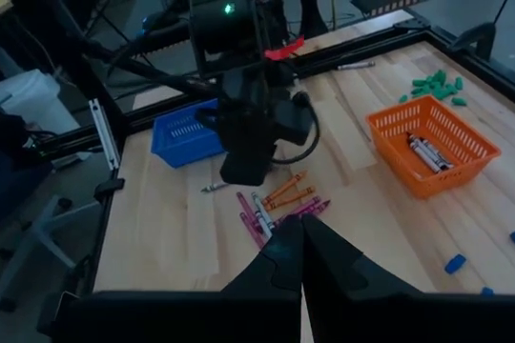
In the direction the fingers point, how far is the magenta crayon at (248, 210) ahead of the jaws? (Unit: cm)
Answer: That'd be 33.7 centimetres.
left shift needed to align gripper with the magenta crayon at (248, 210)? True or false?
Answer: True
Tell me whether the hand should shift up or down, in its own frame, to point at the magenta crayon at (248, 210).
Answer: Move the gripper down.
